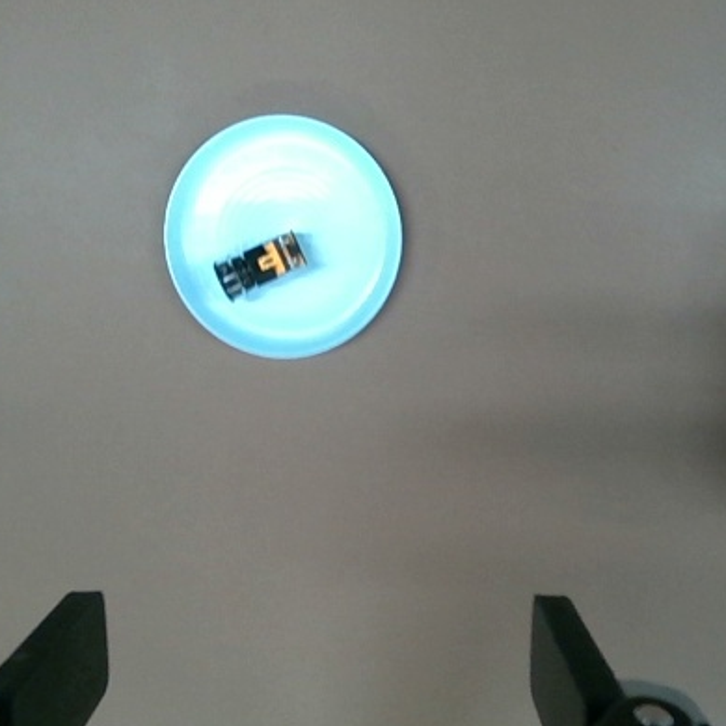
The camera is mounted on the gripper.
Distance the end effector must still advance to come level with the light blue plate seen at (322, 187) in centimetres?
roughly 41.1 cm

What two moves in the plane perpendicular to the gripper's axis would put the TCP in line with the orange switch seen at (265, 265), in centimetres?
6.5 cm to the left; 10.1 cm up

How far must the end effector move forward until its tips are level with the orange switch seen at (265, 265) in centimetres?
roughly 38.8 cm

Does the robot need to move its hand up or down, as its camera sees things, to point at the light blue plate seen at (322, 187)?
up

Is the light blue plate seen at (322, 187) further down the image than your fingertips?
no

